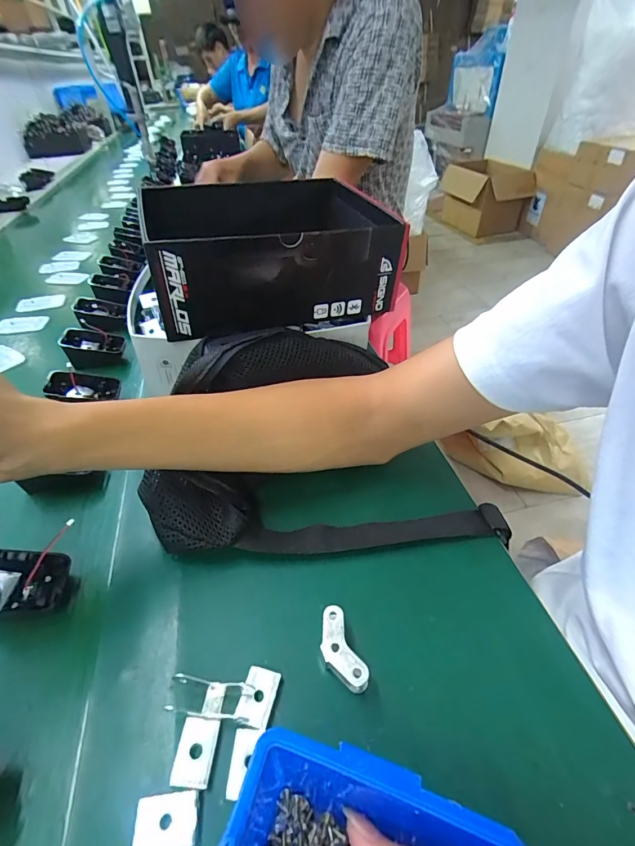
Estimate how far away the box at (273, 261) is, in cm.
42.1
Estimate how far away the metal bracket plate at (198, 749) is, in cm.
20.6
